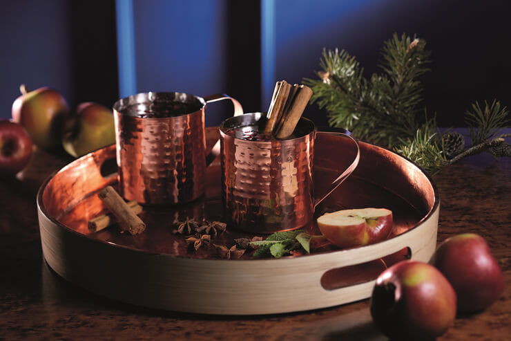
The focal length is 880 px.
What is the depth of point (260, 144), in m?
0.791
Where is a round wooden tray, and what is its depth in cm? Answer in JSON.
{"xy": [247, 275], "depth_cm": 67.9}
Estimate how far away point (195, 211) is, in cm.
89.8
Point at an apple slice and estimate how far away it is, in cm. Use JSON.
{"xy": [355, 226], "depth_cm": 77.0}
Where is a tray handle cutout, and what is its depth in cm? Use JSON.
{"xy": [362, 271], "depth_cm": 74.6}
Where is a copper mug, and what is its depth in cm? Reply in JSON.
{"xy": [272, 176], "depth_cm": 79.8}
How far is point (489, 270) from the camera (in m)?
0.677
